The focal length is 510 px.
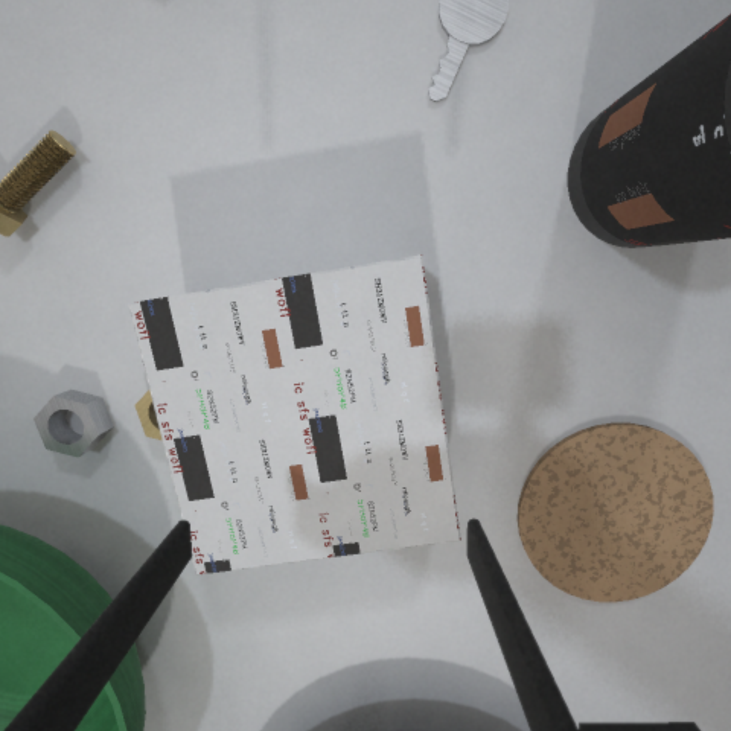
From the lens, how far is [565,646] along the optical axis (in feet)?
0.83

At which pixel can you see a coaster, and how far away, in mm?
(616,512), 236 mm

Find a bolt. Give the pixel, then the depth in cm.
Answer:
[19, 186], 21.1 cm

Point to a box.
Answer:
(302, 414)

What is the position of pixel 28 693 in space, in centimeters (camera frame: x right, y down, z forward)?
(-17.7, 17.3, 26.6)

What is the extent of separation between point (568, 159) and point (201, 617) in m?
0.28

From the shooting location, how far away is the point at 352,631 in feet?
0.84

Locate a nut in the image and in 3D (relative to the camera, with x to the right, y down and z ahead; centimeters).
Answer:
(61, 430), at (-14.1, 3.0, 23.7)

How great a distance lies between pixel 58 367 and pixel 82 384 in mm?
13

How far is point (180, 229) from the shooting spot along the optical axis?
225 millimetres

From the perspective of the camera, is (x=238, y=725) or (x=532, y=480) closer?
(x=532, y=480)

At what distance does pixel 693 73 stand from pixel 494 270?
0.10m

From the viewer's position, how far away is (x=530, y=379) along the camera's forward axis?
9.08 inches

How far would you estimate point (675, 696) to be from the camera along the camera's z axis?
25.6 centimetres

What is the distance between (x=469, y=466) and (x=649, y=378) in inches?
3.54

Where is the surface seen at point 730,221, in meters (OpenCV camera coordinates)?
(0.099, -0.039, 0.138)

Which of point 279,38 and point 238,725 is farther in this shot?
point 238,725

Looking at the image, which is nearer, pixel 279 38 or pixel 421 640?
pixel 279 38

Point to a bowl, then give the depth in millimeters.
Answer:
[26, 649], 261 millimeters

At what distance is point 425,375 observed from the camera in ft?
0.58

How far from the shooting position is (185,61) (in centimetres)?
21.4

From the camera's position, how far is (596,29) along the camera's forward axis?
0.674 ft

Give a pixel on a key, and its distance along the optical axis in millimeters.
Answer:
(468, 19), 204 millimeters
